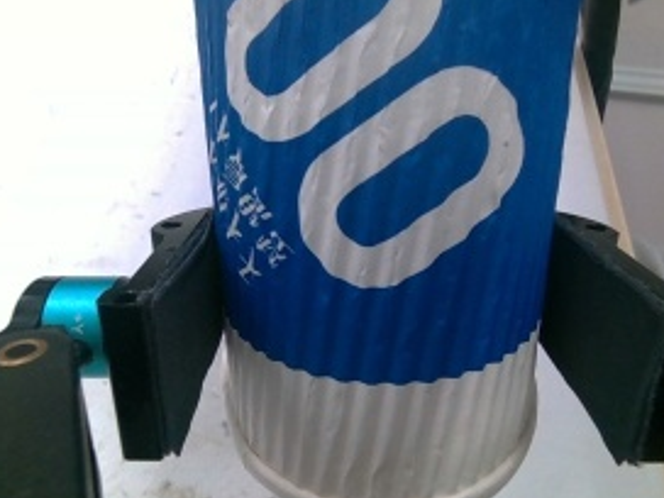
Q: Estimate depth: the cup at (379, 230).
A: 0.073 m.
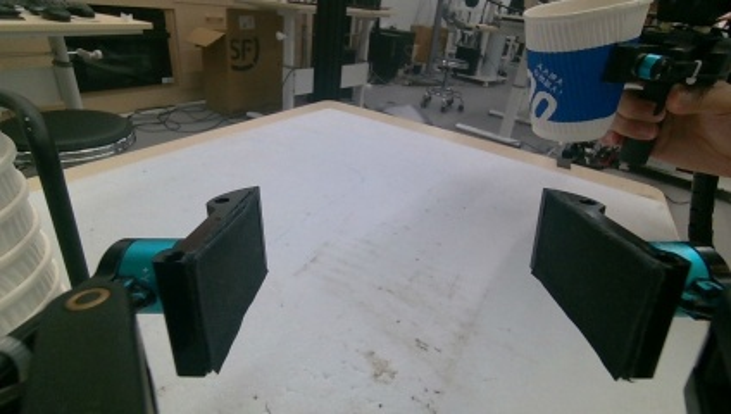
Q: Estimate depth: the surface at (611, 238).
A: 0.074 m.
